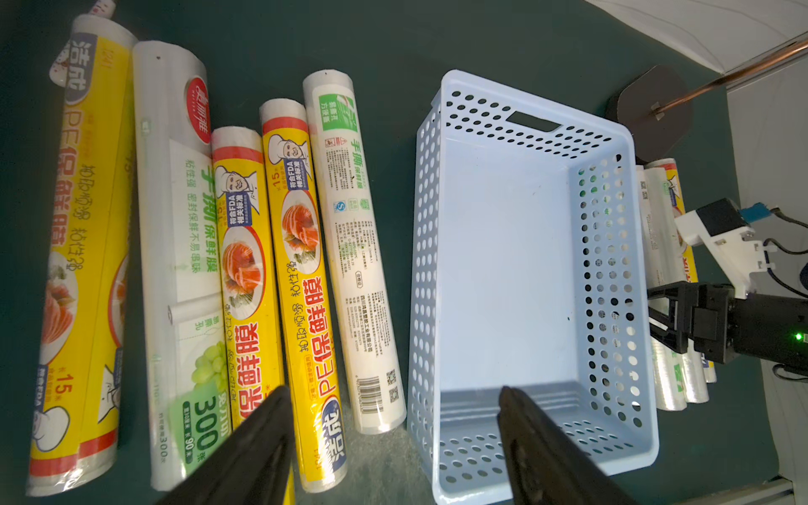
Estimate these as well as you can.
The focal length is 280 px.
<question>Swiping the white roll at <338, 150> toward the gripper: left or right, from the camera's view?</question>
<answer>right</answer>
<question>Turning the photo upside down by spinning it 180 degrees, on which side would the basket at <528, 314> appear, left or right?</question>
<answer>left</answer>
